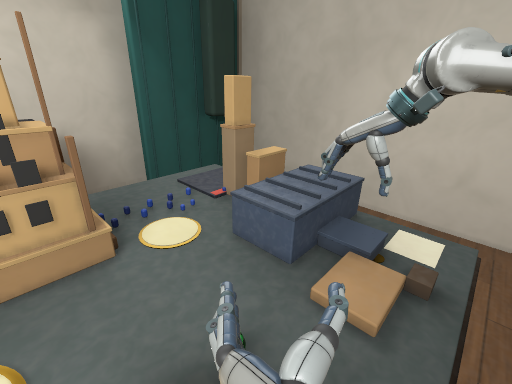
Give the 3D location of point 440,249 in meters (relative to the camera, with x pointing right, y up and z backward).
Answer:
(0.836, -0.260, -1.174)

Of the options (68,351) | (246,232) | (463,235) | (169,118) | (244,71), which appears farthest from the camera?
(244,71)

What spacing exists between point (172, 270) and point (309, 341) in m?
0.912

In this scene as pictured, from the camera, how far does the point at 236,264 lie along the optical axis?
1046 mm

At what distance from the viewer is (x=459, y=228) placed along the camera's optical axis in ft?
8.838

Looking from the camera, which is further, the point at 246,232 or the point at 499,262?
the point at 499,262

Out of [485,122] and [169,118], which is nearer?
[485,122]

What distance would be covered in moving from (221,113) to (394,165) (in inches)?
92.48

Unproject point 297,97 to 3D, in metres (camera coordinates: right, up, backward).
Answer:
(0.573, 1.305, -3.580)

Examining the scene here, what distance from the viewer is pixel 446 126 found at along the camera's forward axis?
254.4 centimetres

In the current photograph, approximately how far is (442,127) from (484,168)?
0.531m

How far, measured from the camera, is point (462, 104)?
241.9 cm

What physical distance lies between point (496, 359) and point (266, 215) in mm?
1644

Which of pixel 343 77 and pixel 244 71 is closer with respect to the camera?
pixel 343 77

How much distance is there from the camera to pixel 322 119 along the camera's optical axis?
3414 mm

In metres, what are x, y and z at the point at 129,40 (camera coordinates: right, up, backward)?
(-1.382, 1.656, -2.833)

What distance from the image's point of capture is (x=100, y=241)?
1.009 meters

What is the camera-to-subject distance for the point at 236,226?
122.4 cm

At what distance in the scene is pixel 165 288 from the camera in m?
0.915

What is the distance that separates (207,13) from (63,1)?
1.475 meters

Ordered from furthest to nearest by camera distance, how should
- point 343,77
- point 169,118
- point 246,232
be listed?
point 169,118 > point 343,77 > point 246,232

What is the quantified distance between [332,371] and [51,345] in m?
0.756

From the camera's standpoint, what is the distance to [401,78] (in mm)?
2693
